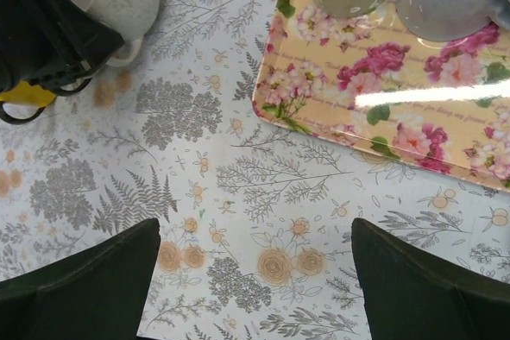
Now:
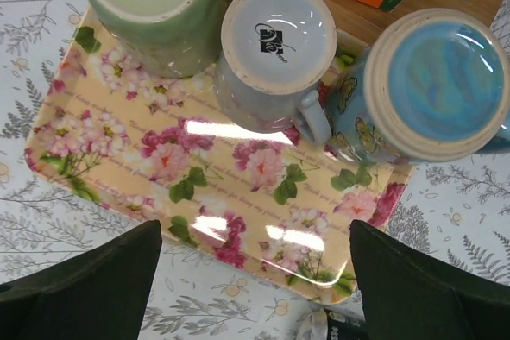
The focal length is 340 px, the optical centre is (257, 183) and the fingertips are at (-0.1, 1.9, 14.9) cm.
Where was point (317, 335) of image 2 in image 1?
out of view
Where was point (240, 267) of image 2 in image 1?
[446, 173]
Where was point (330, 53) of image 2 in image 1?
out of view
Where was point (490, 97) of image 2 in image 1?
out of view
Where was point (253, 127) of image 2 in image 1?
[442, 36]
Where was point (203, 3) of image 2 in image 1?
out of view
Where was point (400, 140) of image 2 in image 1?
out of view
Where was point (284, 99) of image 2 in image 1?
out of view
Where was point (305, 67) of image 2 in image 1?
out of view
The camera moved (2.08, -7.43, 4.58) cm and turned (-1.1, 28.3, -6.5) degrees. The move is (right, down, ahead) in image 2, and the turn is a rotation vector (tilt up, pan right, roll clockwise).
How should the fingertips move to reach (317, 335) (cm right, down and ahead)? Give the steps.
Match in image 1: out of view, so can't triangulate
Depth ≈ 25.9 cm
Right of the camera ≈ 4.7 cm
Down from the camera ≈ 11.7 cm
Offset = (right, down, depth) - fingertips = (4.7, 11.7, 25.9) - (-0.1, 1.9, 14.9) = (4.8, 9.8, 11.0) cm
Between the fingers? no
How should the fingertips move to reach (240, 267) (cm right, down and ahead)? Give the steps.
Match in image 1: (446, 173)
Lens distortion: small
Without the rotation = (446, 173) rotated by (1.1, -28.3, 6.5) degrees = (262, 178)
Disparity in y = 178 - 267 = -89 px
Pixels from centre = 178 - 183 = -5 px
Depth = (focal length * move down - pixels from centre * move ahead) / disparity = (340 * (-7.43) - (-5) * 4.58) / (-89) = (-2526.2 - (-22.9)) / (-89) = -2503.3 / (-89) = 28.1 cm
Right of the camera = (x - centre x) * depth / focal length = (240 - 257) * 28.1 / 340 = -1.4 cm
Down from the camera = (y - centre y) * depth / focal length = (267 - 183) * 28.1 / 340 = 6.9 cm
Offset = (right, down, depth) - fingertips = (-1.4, 6.9, 28.1) - (-0.1, 1.9, 14.9) = (-1.3, 5.0, 13.2) cm
Between the fingers? no
